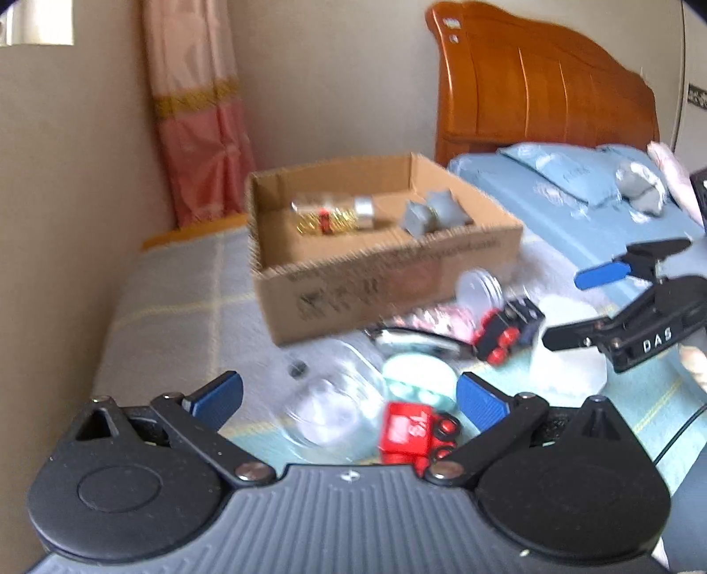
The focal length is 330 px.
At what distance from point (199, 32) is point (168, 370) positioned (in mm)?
715

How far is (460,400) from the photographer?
0.424ft

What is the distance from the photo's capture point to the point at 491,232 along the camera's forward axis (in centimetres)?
27.0

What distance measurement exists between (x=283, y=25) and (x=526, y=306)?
3.617 feet

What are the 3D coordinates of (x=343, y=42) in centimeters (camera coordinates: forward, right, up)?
(87.1, -2.4, 86.2)

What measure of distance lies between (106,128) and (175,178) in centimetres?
35.2

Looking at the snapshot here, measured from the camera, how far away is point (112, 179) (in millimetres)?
437

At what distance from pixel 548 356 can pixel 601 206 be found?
88.5 centimetres

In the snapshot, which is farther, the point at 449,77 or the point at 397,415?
the point at 449,77

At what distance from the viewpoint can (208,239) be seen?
1.375 ft

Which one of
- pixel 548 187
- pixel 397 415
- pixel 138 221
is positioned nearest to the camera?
pixel 397 415

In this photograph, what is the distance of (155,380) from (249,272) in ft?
0.532

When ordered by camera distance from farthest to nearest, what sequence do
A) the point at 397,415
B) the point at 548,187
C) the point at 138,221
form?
the point at 548,187 → the point at 138,221 → the point at 397,415

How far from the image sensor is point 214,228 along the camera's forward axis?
0.443 m

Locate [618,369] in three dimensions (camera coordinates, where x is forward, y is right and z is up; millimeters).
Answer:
(131, 146, -39)

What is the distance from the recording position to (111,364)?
25.1cm

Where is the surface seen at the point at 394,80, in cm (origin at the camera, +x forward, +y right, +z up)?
(100.0, 15.9, 78.2)

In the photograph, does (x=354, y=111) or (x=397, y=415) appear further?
(x=354, y=111)

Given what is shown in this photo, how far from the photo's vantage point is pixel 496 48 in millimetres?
865

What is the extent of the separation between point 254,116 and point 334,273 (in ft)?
3.195

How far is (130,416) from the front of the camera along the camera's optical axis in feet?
0.260

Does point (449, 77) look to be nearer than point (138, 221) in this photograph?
No

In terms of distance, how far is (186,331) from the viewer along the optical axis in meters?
0.290
